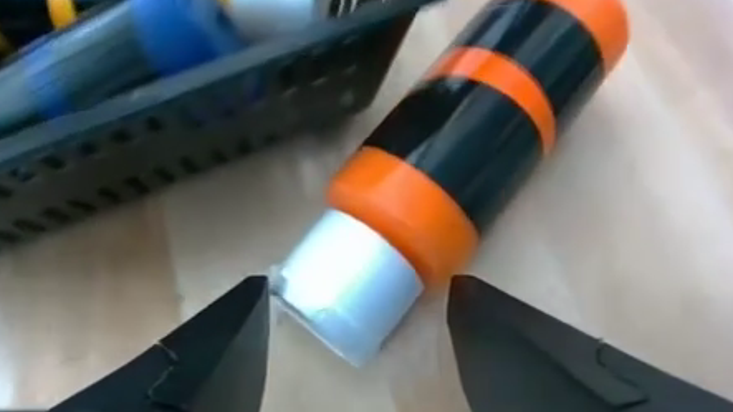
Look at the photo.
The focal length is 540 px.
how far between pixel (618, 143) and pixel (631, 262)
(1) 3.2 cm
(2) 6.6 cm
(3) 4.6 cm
1

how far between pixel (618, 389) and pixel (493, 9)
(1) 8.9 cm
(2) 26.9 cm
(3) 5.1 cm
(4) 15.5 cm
1

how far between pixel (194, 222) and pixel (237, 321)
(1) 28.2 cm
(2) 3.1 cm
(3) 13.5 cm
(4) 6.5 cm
4

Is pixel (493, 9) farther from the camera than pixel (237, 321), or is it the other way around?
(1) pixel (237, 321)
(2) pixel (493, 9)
2

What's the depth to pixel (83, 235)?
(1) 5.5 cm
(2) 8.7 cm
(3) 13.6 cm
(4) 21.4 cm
3

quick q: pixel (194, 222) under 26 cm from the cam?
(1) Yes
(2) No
1

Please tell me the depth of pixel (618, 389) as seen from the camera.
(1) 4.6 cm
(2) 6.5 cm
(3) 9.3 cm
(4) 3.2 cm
2

